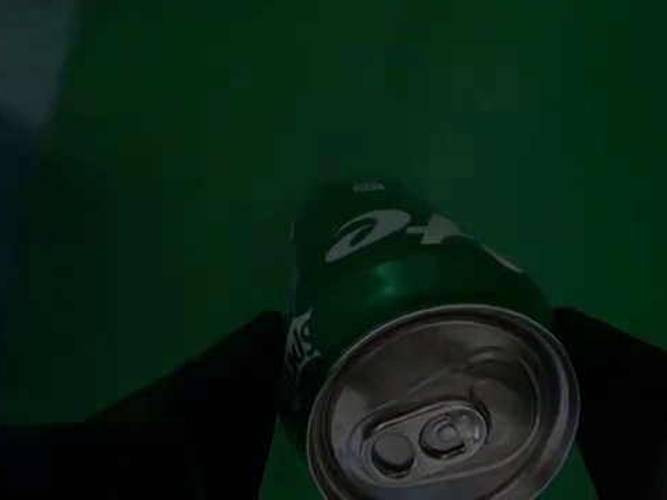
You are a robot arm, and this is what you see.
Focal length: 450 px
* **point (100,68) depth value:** 23 cm
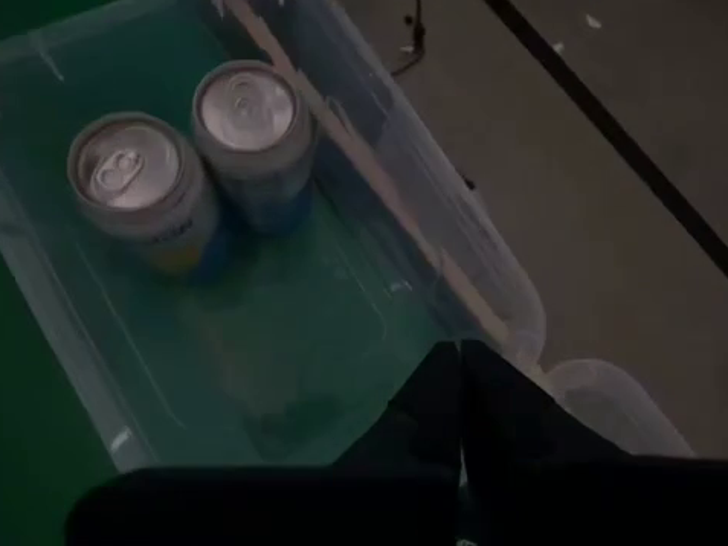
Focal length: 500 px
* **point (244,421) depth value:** 34 cm
